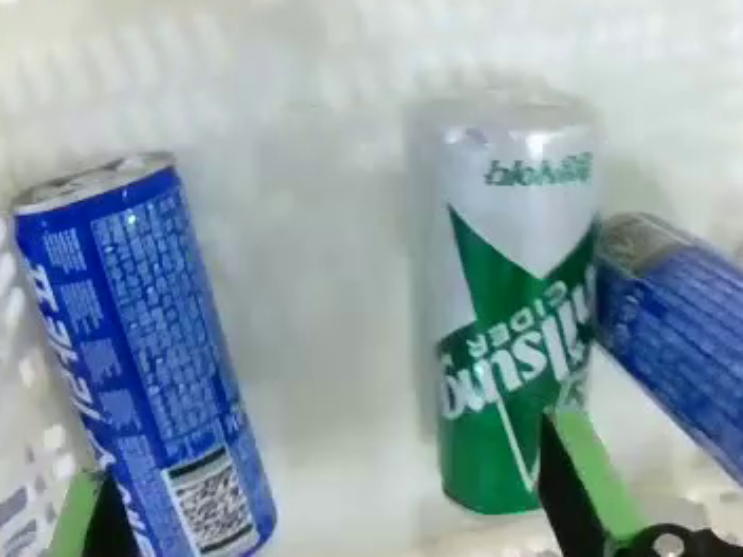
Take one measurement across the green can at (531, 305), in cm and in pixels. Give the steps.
Physical size ≈ 5.3 cm
Edge pixels: (426, 307), (593, 304)
Apparent size = √((593 − 426)² + (307 − 304)²) = 167 px
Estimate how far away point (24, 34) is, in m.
0.227
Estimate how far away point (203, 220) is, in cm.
25.2
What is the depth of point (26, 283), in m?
0.248
